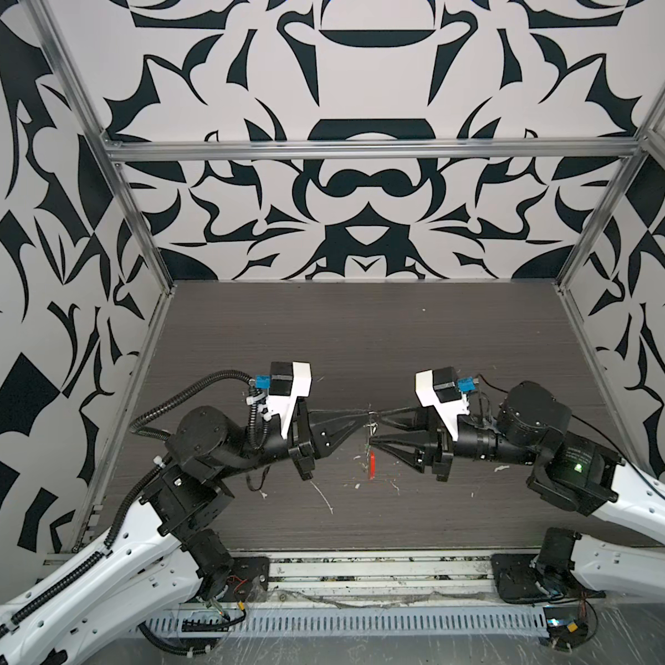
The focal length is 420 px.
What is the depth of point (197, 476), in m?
0.48
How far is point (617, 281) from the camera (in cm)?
104.3
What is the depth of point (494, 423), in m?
0.51
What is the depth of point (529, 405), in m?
0.46
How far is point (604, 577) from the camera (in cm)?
59.4
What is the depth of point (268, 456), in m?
0.52
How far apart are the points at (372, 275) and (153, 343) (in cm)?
64.5
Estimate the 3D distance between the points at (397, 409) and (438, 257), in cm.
75.7
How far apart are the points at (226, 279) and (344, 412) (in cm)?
86.1
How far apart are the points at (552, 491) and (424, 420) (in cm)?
16.7
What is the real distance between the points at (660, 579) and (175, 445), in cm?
62.6
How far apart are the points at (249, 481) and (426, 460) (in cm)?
23.7
